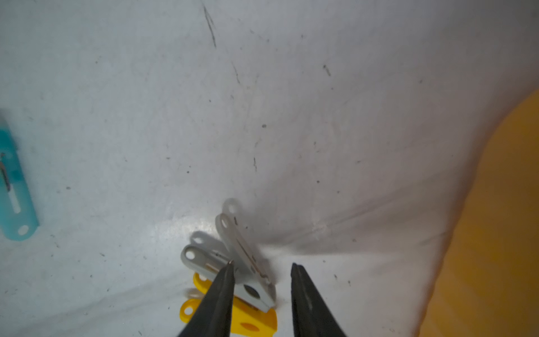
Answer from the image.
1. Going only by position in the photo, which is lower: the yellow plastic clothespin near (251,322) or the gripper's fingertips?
The yellow plastic clothespin near (251,322)
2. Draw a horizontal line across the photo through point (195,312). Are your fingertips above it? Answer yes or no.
Yes
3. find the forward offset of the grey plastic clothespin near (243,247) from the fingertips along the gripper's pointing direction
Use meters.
0.011 meters
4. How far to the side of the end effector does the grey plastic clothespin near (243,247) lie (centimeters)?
1.2 centimeters left
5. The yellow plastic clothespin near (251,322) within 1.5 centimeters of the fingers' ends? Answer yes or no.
No
